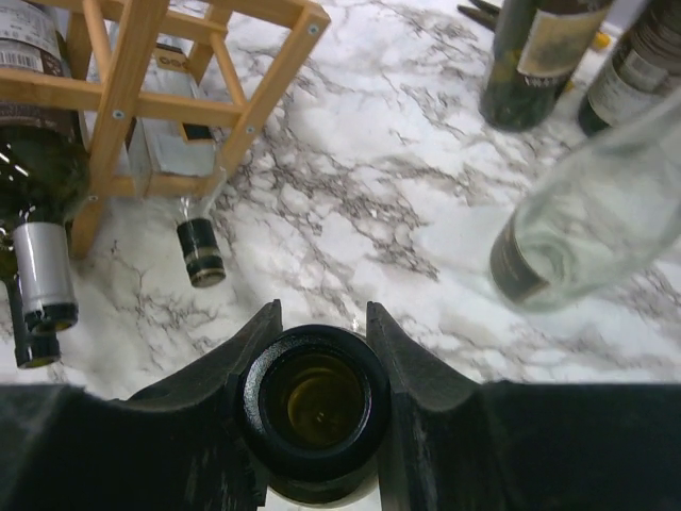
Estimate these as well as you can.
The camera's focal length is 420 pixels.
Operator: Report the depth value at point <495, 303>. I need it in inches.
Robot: Roughly 15 inches from the viewpoint.
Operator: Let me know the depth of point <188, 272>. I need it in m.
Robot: 0.33 meters or so.
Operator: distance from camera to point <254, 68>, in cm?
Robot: About 49 centimeters.
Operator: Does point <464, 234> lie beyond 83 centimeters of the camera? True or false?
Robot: false
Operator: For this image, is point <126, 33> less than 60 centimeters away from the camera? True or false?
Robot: true
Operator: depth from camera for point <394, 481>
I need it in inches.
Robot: 3 inches.
